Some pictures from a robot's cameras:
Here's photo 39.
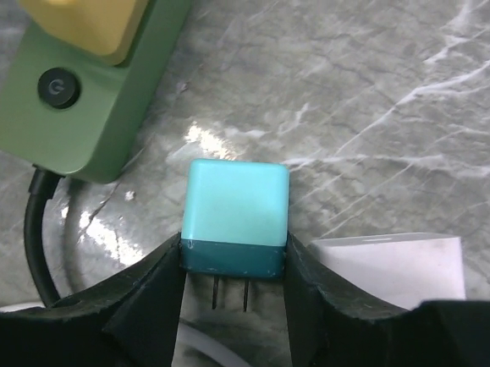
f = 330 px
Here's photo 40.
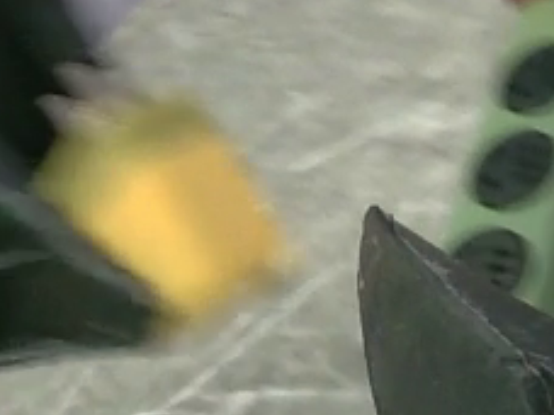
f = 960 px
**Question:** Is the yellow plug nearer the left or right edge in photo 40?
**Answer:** left

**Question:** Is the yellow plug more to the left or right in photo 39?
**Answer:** left

